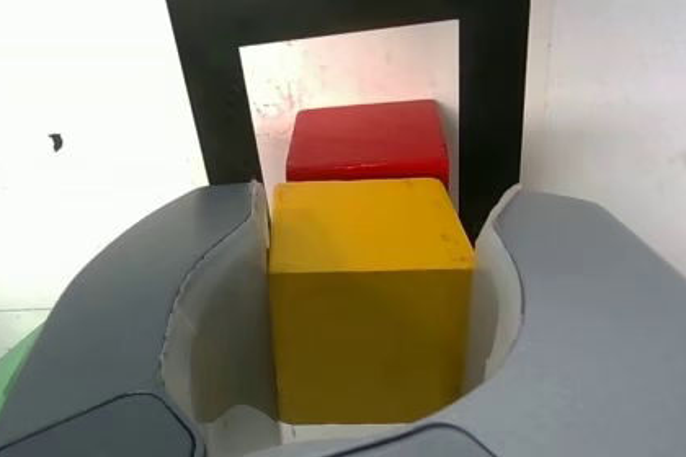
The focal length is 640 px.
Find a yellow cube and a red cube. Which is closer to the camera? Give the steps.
Yellow cube: at (368, 299), depth ≈ 11.7 cm
Red cube: at (368, 146), depth ≈ 16.6 cm
Compare the depths: 11.7 < 16.6
Closer to the camera: yellow cube
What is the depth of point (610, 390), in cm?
6.5
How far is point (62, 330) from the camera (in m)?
0.088
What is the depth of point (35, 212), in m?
0.227
